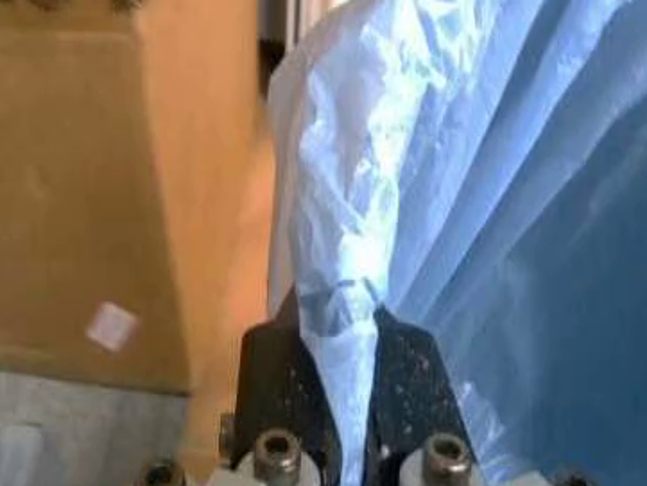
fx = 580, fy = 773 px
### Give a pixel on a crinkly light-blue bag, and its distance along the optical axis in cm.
column 572, row 165, 19.8 cm

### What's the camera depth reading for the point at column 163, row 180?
38.5 cm

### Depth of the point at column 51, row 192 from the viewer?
38.5 cm

